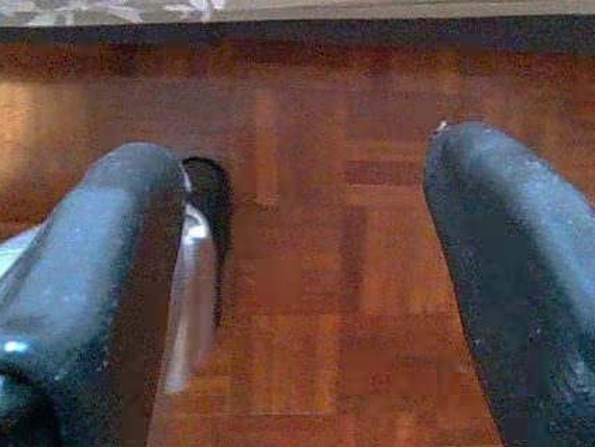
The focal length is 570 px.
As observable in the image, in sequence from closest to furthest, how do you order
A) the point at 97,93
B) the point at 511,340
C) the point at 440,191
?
the point at 511,340 → the point at 440,191 → the point at 97,93

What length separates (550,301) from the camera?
0.197 ft

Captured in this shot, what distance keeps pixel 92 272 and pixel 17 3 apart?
0.383 m

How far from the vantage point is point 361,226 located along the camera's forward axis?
685 mm

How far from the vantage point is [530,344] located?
0.211 feet

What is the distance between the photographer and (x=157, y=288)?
78 millimetres

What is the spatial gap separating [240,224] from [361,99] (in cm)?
20.6

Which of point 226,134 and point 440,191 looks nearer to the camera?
point 440,191

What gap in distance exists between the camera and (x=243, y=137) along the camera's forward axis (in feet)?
2.143

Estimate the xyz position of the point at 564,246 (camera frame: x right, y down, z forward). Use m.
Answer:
(0.029, 0.002, 0.061)

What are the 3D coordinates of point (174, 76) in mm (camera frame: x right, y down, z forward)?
(-139, -165, 633)

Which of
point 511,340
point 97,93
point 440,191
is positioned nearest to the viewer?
point 511,340

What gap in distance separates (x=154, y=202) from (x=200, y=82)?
1.929 ft

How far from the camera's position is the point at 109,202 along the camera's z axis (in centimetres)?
7.0

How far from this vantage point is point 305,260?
27.24 inches

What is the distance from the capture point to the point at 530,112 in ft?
2.281

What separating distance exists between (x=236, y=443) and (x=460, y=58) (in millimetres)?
563

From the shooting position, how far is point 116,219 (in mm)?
68

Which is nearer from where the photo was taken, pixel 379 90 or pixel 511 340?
pixel 511 340

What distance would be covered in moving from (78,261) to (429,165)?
62mm

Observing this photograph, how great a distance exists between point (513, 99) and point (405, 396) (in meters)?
0.401

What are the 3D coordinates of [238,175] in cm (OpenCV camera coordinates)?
(-7.0, -5.6, 66.5)

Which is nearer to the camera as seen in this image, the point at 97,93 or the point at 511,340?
the point at 511,340
